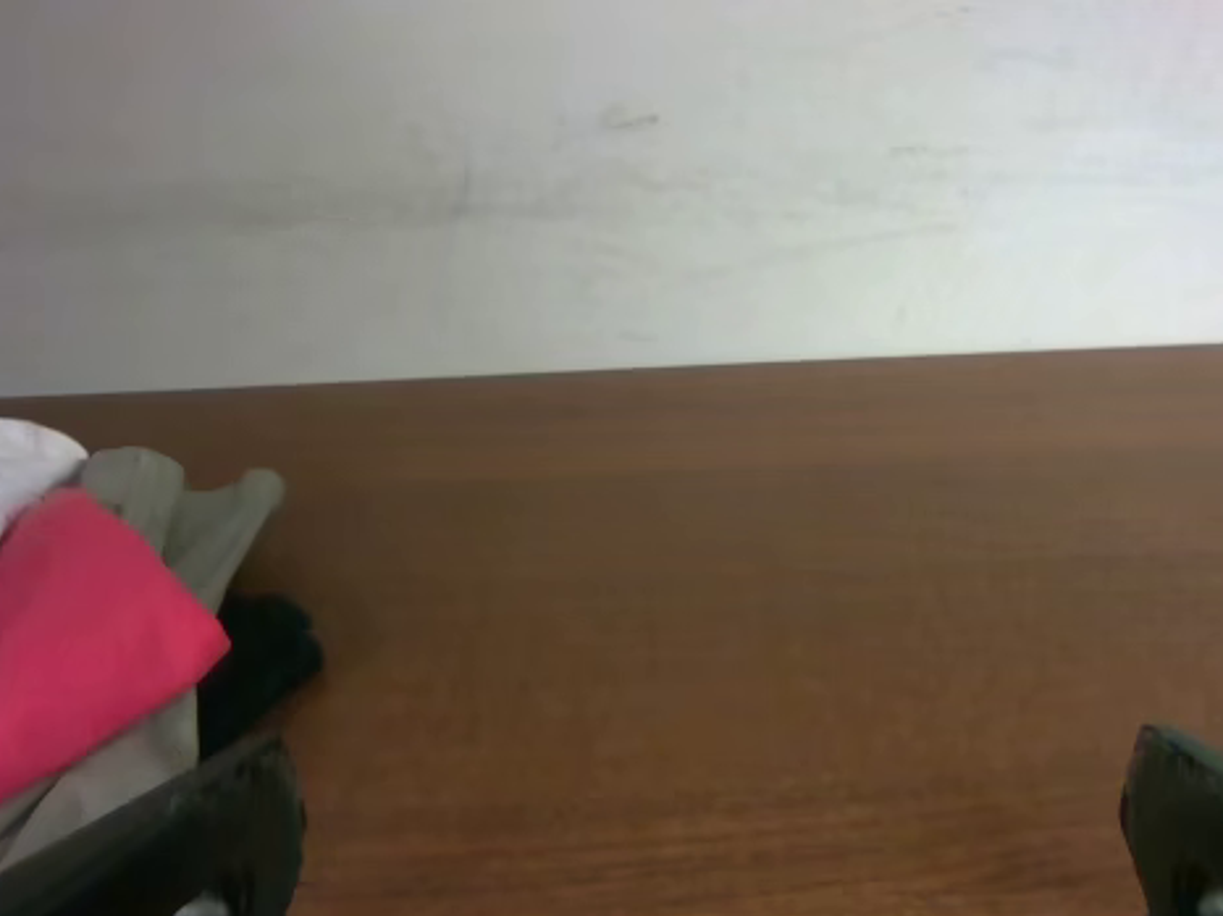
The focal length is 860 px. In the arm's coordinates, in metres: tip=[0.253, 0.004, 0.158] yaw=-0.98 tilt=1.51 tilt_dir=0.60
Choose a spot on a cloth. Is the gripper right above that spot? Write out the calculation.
Cloth: pixel (77, 639)
Spot straight below the gripper: below the picture
Offset right in the picture ~ -0.212 m
Offset up in the picture ~ 0.145 m
Picture right, in the arm's axes = (cos(yaw), sin(yaw)) = (cos(-0.98), sin(-0.98)) = (0.557, -0.830)
Picture up, in the arm's axes = (-sin(yaw), cos(yaw)) = (0.830, 0.557)
Move = offset right * picture right + offset up * picture up = -0.212 * (0.557, -0.830) + 0.145 * (0.830, 0.557) = (0.002, 0.257) m
Target = tip + move = (0.253, 0.004) + (0.002, 0.257) = (0.255, 0.261) m
Distance to move = sqrt(0.002**2 + 0.257**2) = 0.257 m
Lined up (within 0.02 m)? 0.257 >= 0.02, so no
